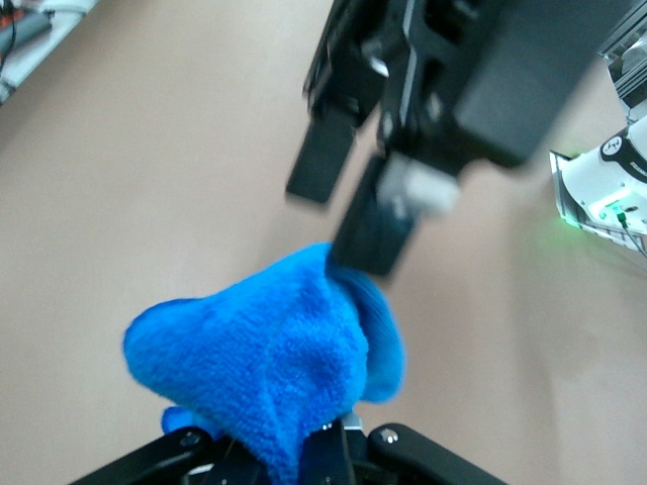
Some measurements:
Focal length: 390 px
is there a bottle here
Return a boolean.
false

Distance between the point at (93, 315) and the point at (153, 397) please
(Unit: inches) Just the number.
4.6

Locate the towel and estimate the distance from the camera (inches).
(268, 369), 4.1 inches

